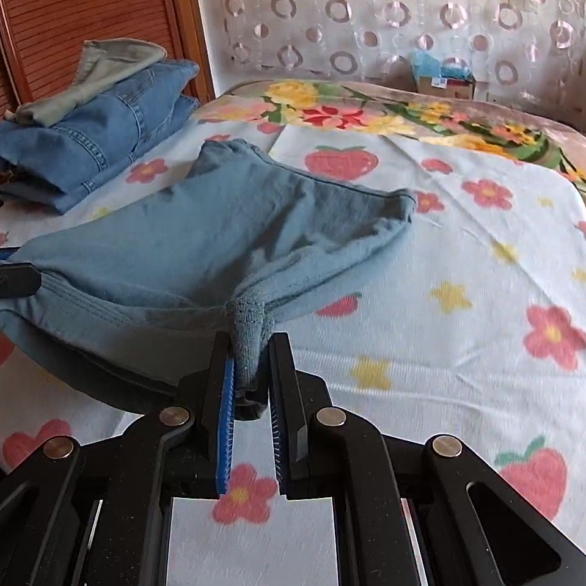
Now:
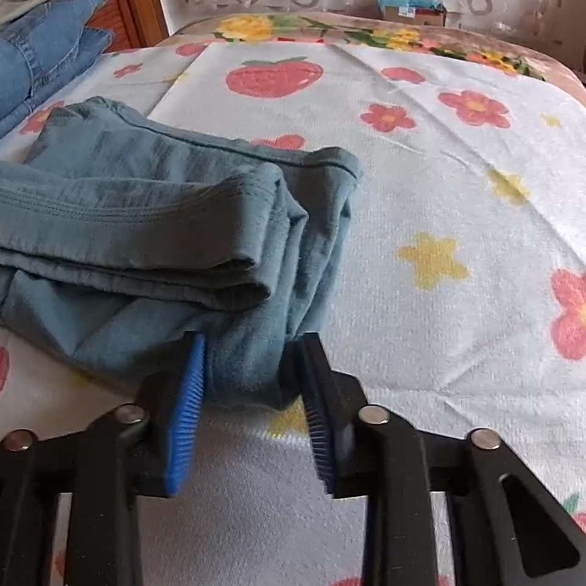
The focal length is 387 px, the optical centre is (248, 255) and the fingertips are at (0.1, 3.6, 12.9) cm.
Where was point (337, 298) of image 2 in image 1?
[394, 317]
